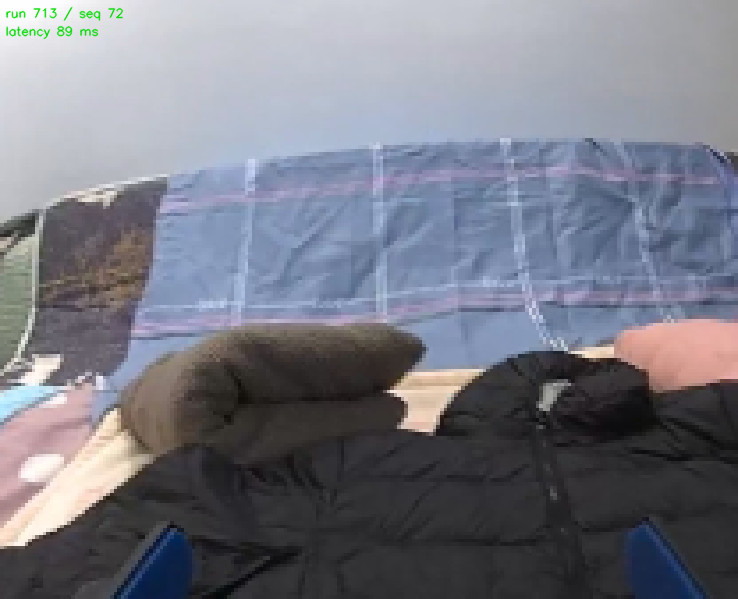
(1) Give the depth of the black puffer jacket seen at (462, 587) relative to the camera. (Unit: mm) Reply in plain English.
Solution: From the lens, the black puffer jacket seen at (462, 587) is about 292 millimetres away.
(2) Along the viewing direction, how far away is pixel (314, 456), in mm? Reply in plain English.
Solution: The depth of pixel (314, 456) is 447 millimetres.
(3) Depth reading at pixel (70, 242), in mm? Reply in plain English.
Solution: Measured from the camera, pixel (70, 242) is 1278 millimetres away.
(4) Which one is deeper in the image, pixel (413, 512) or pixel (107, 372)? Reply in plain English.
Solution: Seen from the camera, of pixel (107, 372) and pixel (413, 512) the further one is pixel (107, 372).
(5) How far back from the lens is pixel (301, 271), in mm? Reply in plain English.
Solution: The camera is separated from pixel (301, 271) by 1153 millimetres.
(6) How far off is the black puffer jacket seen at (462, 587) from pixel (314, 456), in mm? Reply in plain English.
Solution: As the crow flies, pixel (314, 456) to the black puffer jacket seen at (462, 587) is 193 millimetres.
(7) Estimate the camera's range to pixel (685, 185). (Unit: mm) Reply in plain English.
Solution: Relative to the camera, pixel (685, 185) sits at a depth of 1146 millimetres.
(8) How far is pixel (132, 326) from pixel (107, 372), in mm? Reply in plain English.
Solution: The distance from pixel (132, 326) to pixel (107, 372) is 132 millimetres.
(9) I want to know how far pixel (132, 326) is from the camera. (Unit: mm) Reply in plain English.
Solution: From the lens, pixel (132, 326) is about 1132 millimetres away.
